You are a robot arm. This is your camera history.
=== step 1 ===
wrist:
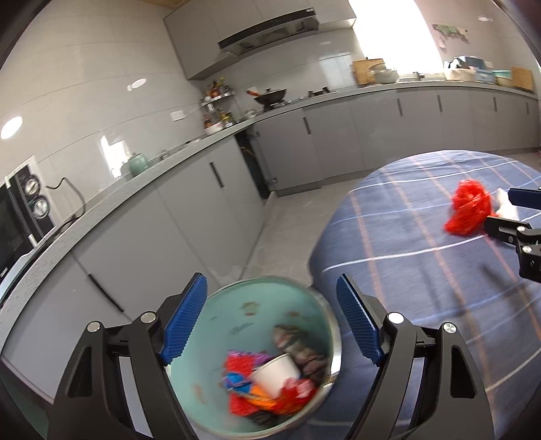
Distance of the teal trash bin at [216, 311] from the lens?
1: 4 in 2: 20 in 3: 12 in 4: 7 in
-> 3: 12 in
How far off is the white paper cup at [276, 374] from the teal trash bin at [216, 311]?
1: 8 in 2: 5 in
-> 2: 5 in
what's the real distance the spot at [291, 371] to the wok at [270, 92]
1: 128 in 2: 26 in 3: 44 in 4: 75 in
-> 4: 75 in
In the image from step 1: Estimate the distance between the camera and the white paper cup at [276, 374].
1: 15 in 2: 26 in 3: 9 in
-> 3: 9 in
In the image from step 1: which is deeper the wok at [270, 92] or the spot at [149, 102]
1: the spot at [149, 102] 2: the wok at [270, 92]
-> 2: the wok at [270, 92]
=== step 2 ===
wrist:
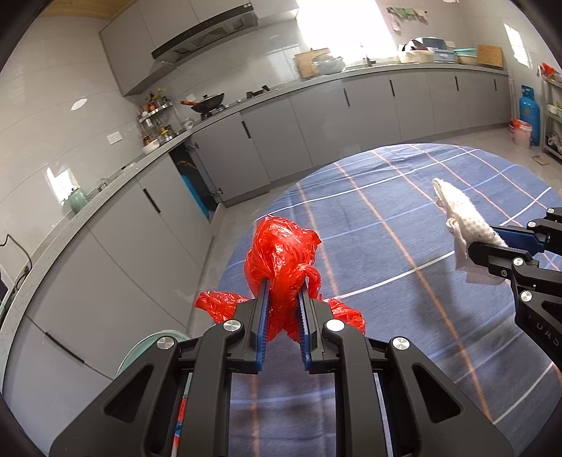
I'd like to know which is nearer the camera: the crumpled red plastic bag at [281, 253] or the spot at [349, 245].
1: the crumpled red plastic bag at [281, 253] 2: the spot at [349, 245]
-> 1: the crumpled red plastic bag at [281, 253]
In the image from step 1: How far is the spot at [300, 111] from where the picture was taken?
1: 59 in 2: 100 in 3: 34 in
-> 1: 59 in
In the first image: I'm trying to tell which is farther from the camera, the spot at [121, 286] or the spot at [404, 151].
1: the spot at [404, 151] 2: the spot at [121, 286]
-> 1: the spot at [404, 151]
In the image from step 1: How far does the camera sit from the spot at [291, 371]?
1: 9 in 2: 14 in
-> 1: 9 in
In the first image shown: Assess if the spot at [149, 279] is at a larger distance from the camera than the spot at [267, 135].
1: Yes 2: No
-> 2: No
